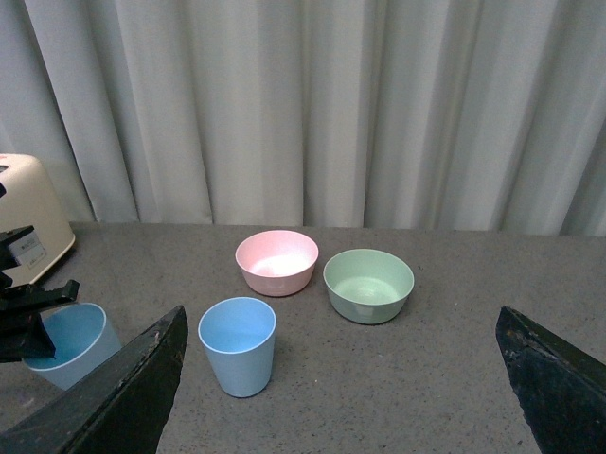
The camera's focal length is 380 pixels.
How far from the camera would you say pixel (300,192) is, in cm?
68.2 centimetres
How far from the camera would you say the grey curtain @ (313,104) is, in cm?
61.6 centimetres
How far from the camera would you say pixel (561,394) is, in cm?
7.8 centimetres
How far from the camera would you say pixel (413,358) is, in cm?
43.4 centimetres
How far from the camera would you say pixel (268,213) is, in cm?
69.2 centimetres
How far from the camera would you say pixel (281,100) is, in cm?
58.1 centimetres
